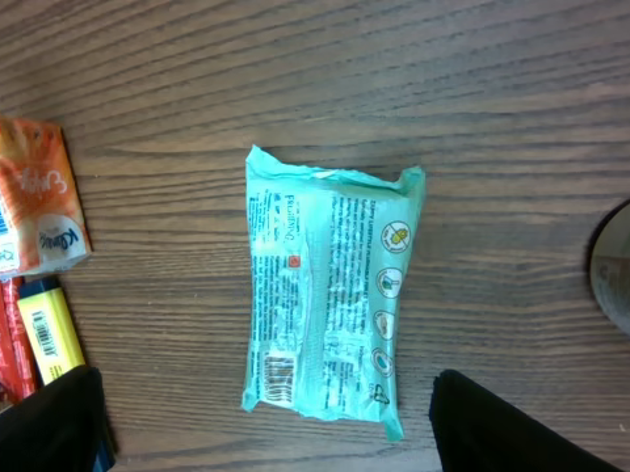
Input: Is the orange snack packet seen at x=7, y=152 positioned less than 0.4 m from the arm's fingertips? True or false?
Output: true
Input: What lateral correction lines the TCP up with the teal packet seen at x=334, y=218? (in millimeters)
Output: right 26
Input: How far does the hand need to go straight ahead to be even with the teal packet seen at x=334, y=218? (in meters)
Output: 0.09
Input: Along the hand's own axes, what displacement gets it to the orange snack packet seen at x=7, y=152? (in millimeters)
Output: left 122, up 25, forward 119
